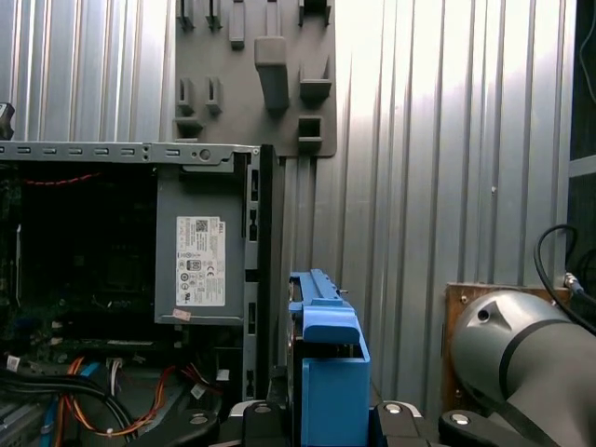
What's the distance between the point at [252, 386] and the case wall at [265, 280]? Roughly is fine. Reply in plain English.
Roughly 89 millimetres.
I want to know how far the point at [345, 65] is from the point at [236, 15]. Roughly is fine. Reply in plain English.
About 154 millimetres.
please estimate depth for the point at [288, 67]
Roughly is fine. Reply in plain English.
Its depth is about 472 millimetres.
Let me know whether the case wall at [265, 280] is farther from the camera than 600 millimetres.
no
